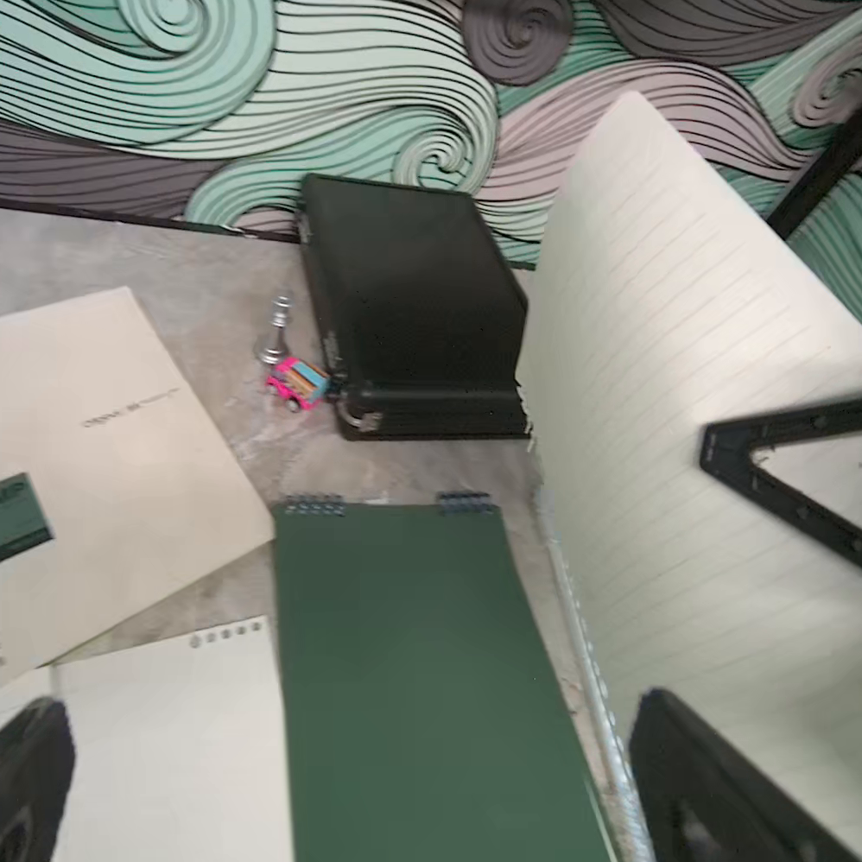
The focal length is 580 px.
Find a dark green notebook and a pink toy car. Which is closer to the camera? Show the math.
Dark green notebook: at (444, 791), depth ≈ 34.1 cm
Pink toy car: at (294, 381), depth ≈ 47.7 cm
Compare the depths: 34.1 < 47.7
Closer to the camera: dark green notebook
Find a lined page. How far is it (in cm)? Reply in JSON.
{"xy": [686, 326], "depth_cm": 20.3}
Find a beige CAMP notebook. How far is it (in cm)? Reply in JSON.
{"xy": [93, 496], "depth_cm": 39.9}
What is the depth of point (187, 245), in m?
0.593
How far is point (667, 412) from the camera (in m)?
0.209
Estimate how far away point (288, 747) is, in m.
0.336
